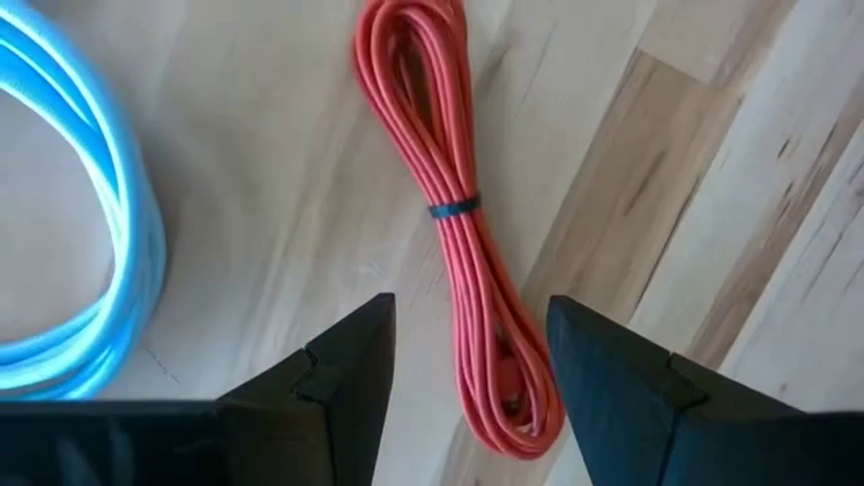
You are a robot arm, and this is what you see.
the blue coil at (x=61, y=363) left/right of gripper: Left.
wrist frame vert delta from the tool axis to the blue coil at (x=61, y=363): 2 cm down.
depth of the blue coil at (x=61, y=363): 13 cm.
